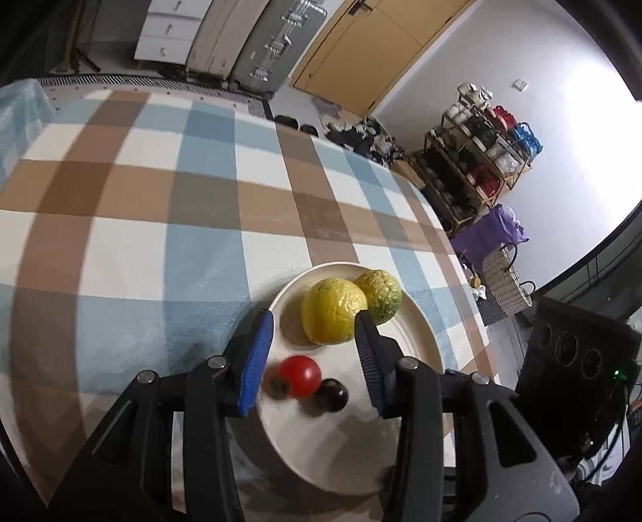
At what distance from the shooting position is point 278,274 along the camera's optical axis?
0.236m

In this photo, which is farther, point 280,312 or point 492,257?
point 492,257

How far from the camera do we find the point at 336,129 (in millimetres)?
1872

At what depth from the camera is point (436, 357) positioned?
9.92 inches

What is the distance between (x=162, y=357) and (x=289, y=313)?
0.367 feet

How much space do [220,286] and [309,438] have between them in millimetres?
149

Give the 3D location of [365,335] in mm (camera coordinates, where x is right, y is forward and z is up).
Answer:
(21, 97, -35)

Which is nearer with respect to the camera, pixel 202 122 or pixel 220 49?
pixel 202 122

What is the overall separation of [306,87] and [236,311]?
2.655 metres

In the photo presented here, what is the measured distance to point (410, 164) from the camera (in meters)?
1.922

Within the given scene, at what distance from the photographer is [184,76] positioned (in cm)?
120.3

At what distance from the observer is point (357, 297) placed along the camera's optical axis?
0.195 m

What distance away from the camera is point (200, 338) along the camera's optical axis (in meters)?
0.165

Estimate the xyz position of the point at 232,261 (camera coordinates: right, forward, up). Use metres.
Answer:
(-0.075, 0.216, -0.009)

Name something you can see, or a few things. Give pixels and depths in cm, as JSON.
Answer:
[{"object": "green fruit", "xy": [381, 295], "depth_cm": 21.8}, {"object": "yellow fruit", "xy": [333, 317], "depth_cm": 18.0}, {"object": "red tomato", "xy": [299, 376], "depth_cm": 15.4}, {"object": "cream plate", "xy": [413, 333], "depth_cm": 27.2}, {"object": "small dark plum", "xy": [332, 394], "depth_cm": 16.4}, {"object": "shoe rack", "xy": [481, 161], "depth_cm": 144.9}]

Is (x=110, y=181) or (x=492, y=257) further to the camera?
(x=492, y=257)

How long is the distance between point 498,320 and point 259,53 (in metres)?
2.323

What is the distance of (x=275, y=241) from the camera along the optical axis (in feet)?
0.838
